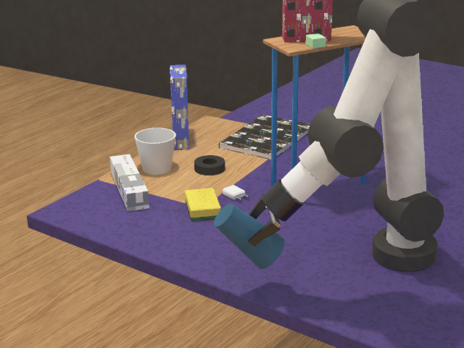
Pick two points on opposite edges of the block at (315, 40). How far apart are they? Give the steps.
True size ≈ 3.6 cm
Edge pixels: (306, 40), (325, 40)
Size in the image = 325 − 306 = 19 px
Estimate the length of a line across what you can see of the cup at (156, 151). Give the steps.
True size ≈ 7.5 cm
Edge pixels: (138, 151), (172, 151)
Size in the image = 172 − 138 = 34 px
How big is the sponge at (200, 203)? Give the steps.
True size ≈ 6.4 cm
Edge pixels: (186, 205), (218, 202)
Size in the image = √((218 − 186)² + (205 − 202)²) = 32 px
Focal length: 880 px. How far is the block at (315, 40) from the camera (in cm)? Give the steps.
Distance = focal length × true size / size in the image = 880 × 3.6 / 19 = 166.7 cm
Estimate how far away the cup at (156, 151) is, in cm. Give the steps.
Distance = focal length × true size / size in the image = 880 × 7.5 / 34 = 194.1 cm
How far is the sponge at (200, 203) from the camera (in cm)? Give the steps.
Distance = focal length × true size / size in the image = 880 × 6.4 / 32 = 176.0 cm
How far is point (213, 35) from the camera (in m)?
4.72
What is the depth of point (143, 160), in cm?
191.6
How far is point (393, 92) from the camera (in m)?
1.42
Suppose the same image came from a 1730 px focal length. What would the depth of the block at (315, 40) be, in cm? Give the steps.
Distance = focal length × true size / size in the image = 1730 × 3.6 / 19 = 327.8 cm
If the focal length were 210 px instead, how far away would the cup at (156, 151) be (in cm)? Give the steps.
Distance = focal length × true size / size in the image = 210 × 7.5 / 34 = 46.3 cm
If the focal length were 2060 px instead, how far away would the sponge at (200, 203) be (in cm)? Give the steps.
Distance = focal length × true size / size in the image = 2060 × 6.4 / 32 = 412.0 cm
